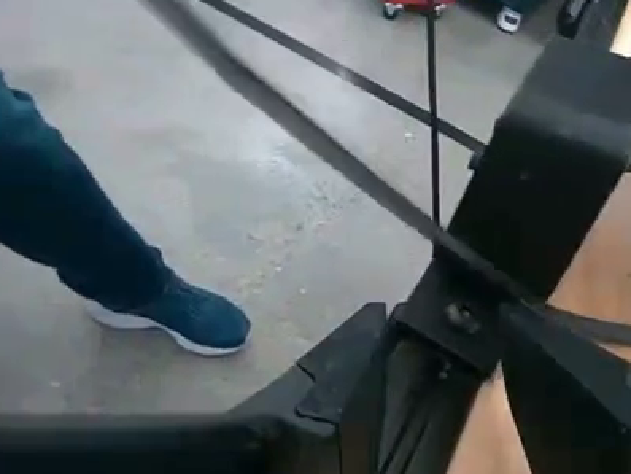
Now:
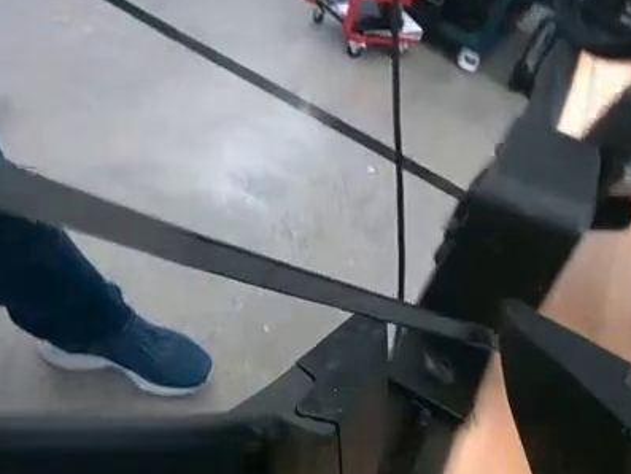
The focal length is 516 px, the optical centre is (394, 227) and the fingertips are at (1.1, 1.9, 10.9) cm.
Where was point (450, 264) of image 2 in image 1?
[475, 193]
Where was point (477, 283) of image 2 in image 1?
[504, 219]
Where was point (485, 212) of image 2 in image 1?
[511, 134]
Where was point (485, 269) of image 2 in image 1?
[513, 202]
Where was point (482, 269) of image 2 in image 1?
[509, 202]
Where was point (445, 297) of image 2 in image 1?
[471, 230]
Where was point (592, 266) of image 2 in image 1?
out of view
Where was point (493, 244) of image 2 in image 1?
[520, 170]
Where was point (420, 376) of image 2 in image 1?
[439, 323]
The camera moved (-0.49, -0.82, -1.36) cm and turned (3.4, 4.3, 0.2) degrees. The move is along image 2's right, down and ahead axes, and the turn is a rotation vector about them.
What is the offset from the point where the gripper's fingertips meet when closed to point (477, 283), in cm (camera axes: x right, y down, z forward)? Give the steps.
In image 1: (504, 219)
Lens distortion: small
With the camera's turn undone = (504, 219) rotated by (-3.4, -4.3, -0.2) degrees = (464, 249)
Parallax in y = 249 - 283 = -34 px
Pixels from centre = 249 - 227 = 22 px
Depth = (focal length * move down - pixels from centre * move ahead) / parallax = (516 * (-0.82) - 22 * (-1.36)) / (-34) = (-423.12 - (-29.92)) / (-34) = -393.2 / (-34) = 11.6 cm
Right of the camera = (x - centre x) * depth / focal length = (477 - 394) * 11.6 / 516 = 1.9 cm
Down from the camera = (y - centre y) * depth / focal length = (283 - 227) * 11.6 / 516 = 1.3 cm
From the fingertips = (right, down, depth) - fingertips = (1.9, 1.3, 11.6) - (1.1, 1.9, 10.9) = (0.8, -0.6, 0.7) cm
Would the fingertips close on that exact spot? maybe
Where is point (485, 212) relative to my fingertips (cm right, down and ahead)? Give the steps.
In image 1: (511, 134)
Lens distortion: small
With the camera's turn undone = (511, 134) rotated by (-3.4, -4.3, -0.2) degrees = (470, 166)
Parallax in y = 166 - 212 = -46 px
Pixels from centre = 166 - 227 = -61 px
Depth = (focal length * move down - pixels from centre * move ahead) / parallax = (516 * (-0.82) - (-61) * (-1.36)) / (-46) = (-423.12 - 82.96) / (-46) = -506.08 / (-46) = 11.0 cm
Right of the camera = (x - centre x) * depth / focal length = (485 - 394) * 11.0 / 516 = 1.9 cm
Down from the camera = (y - centre y) * depth / focal length = (212 - 227) * 11.0 / 516 = -0.3 cm
From the fingertips = (right, down, depth) - fingertips = (1.9, -0.3, 11.0) - (1.1, 1.9, 10.9) = (0.8, -2.2, 0.1) cm
Would the fingertips close on that exact spot? no
